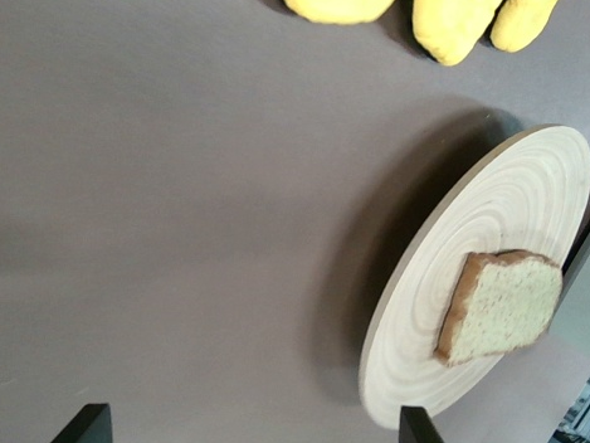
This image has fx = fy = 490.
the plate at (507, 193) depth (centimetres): 42.0
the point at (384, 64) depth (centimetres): 29.3
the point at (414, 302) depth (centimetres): 41.0
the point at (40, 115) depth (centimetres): 18.7
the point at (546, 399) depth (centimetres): 100.1
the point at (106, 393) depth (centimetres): 26.3
